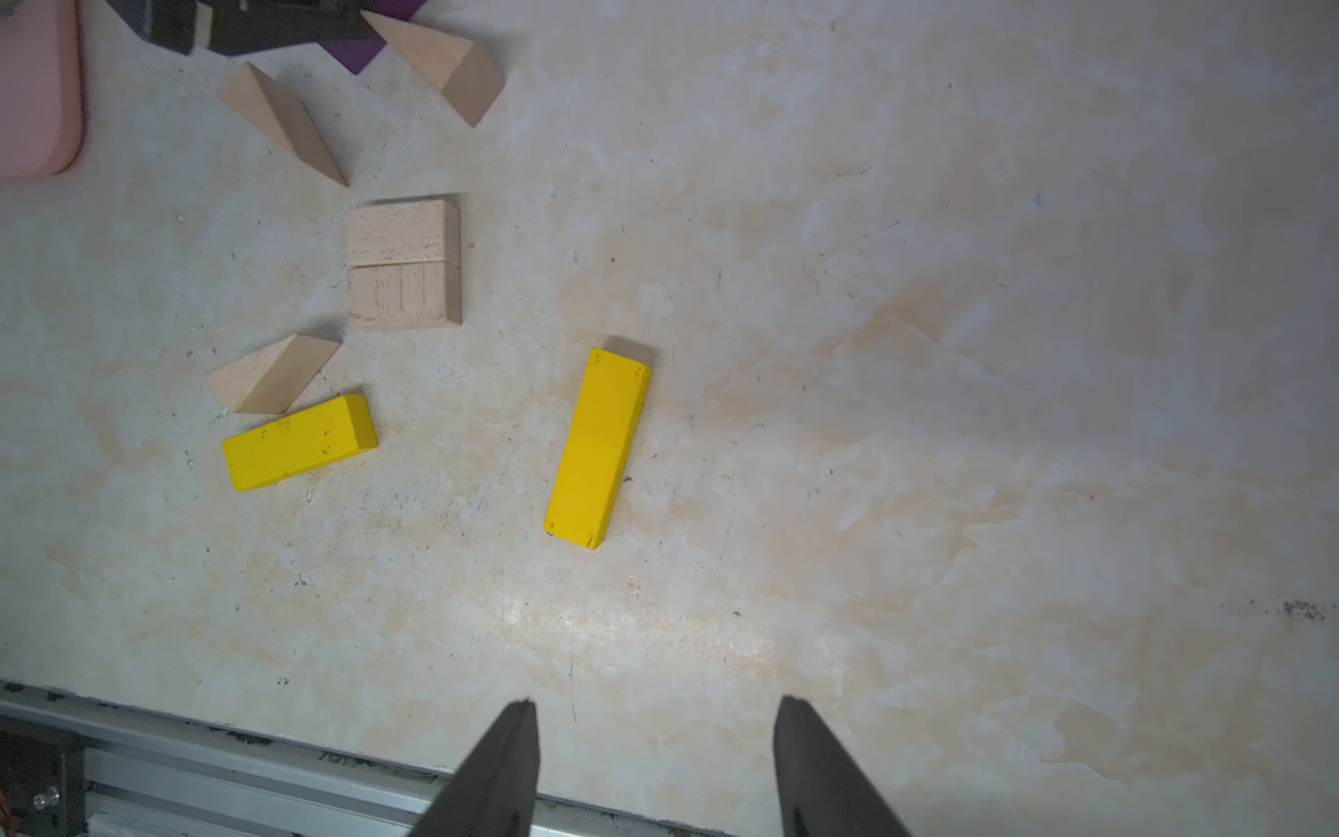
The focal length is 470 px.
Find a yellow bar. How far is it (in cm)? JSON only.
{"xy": [299, 442], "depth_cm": 26.3}
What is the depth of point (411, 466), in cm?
26.6
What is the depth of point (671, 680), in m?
0.242
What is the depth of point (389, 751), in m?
0.278
